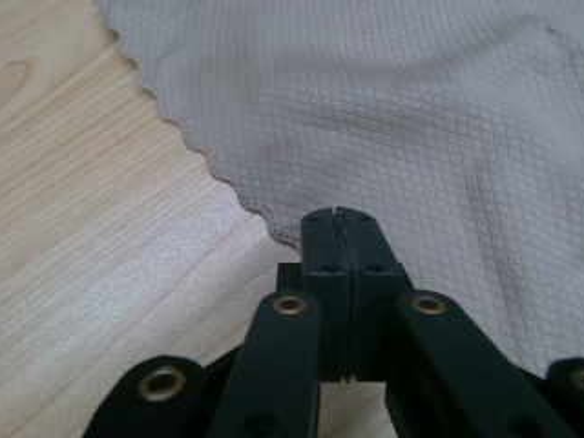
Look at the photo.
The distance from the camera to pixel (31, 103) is 5.2 inches.
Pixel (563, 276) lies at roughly 4.4 inches from the camera.
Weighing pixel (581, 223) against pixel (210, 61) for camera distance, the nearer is pixel (581, 223).
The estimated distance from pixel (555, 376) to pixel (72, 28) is 6.8 inches.
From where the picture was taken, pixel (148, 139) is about 5.0 inches away.
